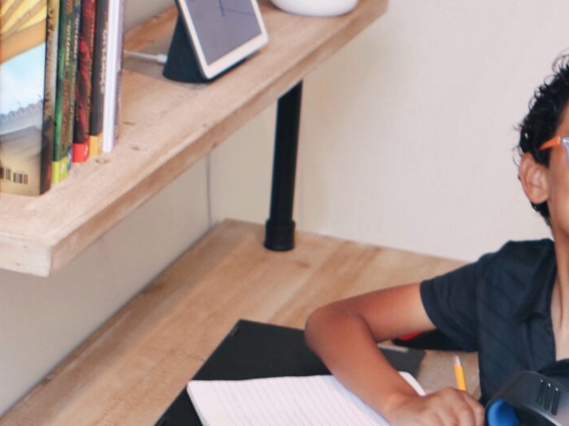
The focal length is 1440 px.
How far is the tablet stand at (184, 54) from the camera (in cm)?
174.5
